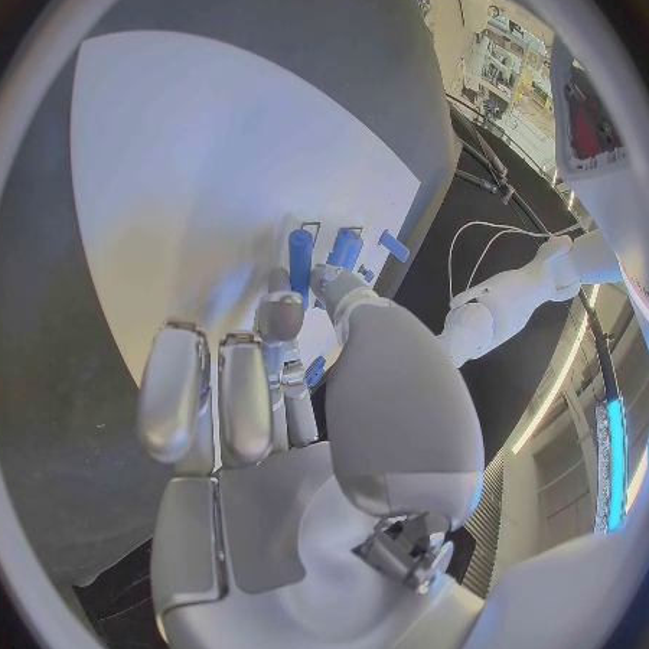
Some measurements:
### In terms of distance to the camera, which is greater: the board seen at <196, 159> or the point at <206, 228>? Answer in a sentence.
That would be the point at <206, 228>.

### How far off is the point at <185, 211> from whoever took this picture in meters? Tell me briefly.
Close to 0.068 m.

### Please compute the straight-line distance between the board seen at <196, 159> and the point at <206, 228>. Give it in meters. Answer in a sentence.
It's about 0.028 m.

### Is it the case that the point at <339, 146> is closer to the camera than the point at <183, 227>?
No

